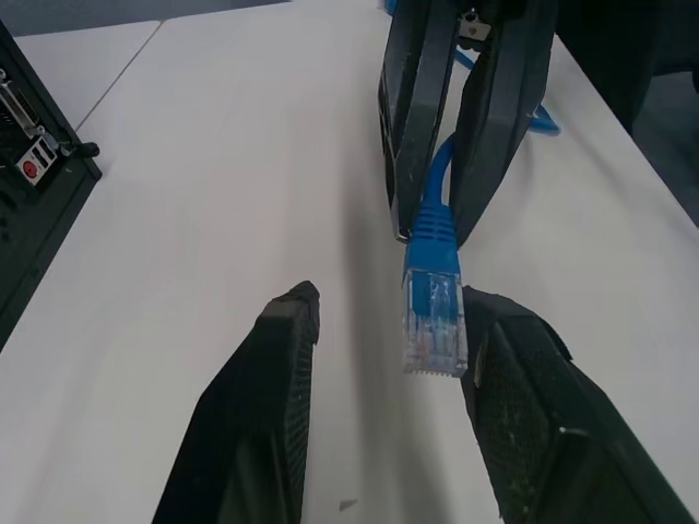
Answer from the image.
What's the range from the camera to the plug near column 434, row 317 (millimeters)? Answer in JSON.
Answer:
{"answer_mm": 77}
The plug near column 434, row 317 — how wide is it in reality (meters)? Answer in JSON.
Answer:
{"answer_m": 0.011}
